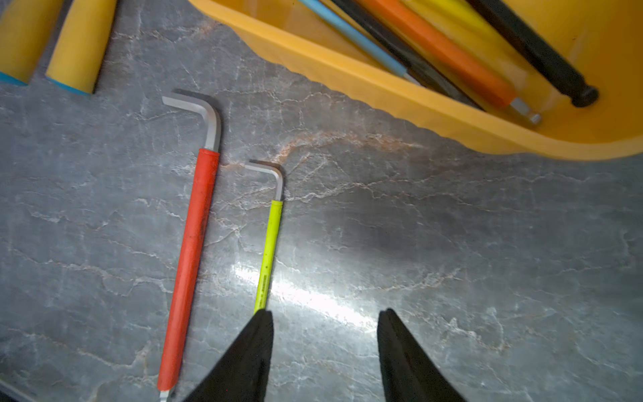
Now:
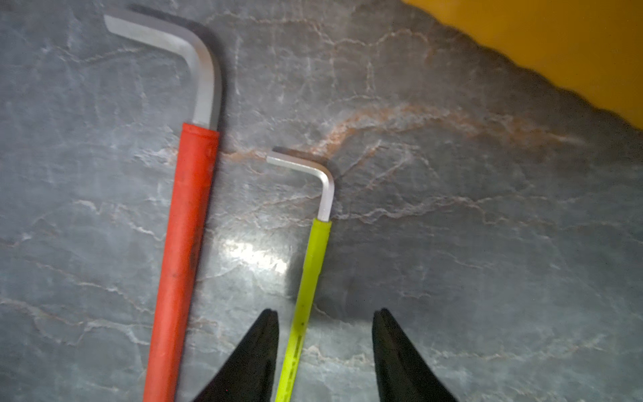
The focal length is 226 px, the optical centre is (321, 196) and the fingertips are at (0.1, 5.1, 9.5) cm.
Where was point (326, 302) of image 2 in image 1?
[283, 255]
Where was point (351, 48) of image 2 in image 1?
[290, 103]
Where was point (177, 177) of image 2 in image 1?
[195, 178]
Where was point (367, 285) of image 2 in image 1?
[307, 242]
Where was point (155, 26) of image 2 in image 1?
[186, 100]
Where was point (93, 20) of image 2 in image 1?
[154, 97]
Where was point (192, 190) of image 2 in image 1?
[203, 185]
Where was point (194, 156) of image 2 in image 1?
[204, 166]
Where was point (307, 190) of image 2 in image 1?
[269, 184]
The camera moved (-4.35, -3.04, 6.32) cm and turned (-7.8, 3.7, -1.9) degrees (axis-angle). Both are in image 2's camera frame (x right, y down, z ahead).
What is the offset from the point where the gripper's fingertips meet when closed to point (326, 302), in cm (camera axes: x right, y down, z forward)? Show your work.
In image 1: (283, 255)
Lens distortion: small
With the camera's turn undone = (283, 255) rotated by (7.8, -3.7, 1.9) degrees = (268, 222)
Shift in y = 222 - 302 = -80 px
Pixels from centre = 222 - 196 = 26 px
Depth = (focal length * move down - pixels from centre * move ahead) / shift = (226 * (-3.04) - 26 * 6.32) / (-80) = (-687.04 - 164.32) / (-80) = -851.36 / (-80) = 10.6 cm
Right of the camera ~ 0.2 cm
Down from the camera ~ 4.6 cm
Offset = (right, down, depth) - fingertips = (0.2, 4.6, 10.6) - (0.1, 5.1, 9.5) = (0.1, -0.5, 1.1) cm
Is that point where the fingertips would close? maybe
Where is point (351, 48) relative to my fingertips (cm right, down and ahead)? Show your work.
In image 1: (290, 103)
Lens distortion: small
With the camera's turn undone = (290, 103) rotated by (7.8, -3.7, 1.9) degrees = (276, 62)
Shift in x = 276 - 351 = -75 px
Pixels from centre = 276 - 321 = -45 px
Depth = (focal length * move right - pixels from centre * move ahead) / shift = (226 * (-4.35) - (-45) * 6.32) / (-75) = (-983.1 - (-284.4)) / (-75) = -698.7 / (-75) = 9.3 cm
Right of the camera ~ 1.2 cm
Down from the camera ~ -5.7 cm
Offset = (right, down, depth) - fingertips = (1.2, -5.7, 9.3) - (0.1, 5.1, 9.5) = (1.1, -10.8, -0.2) cm
Is that point where the fingertips would close? no
